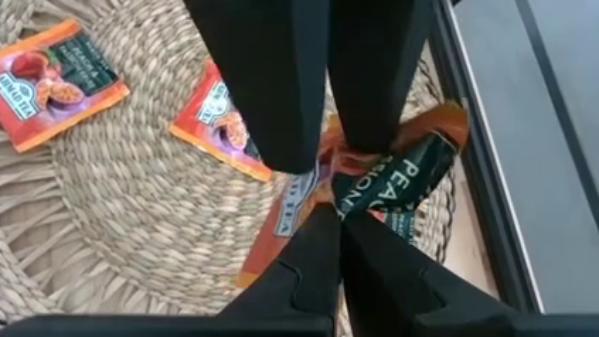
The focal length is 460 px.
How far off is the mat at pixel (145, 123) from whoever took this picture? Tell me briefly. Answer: Approximately 30.7 centimeters.
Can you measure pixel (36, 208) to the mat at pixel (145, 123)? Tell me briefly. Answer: Somewhere around 8.3 centimeters.
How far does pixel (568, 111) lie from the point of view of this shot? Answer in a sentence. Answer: It's about 201.5 centimeters away.
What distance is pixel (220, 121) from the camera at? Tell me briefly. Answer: Close to 32.5 centimeters.
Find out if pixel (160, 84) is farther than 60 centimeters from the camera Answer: no
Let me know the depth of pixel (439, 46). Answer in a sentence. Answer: I'd estimate 43.5 centimeters.
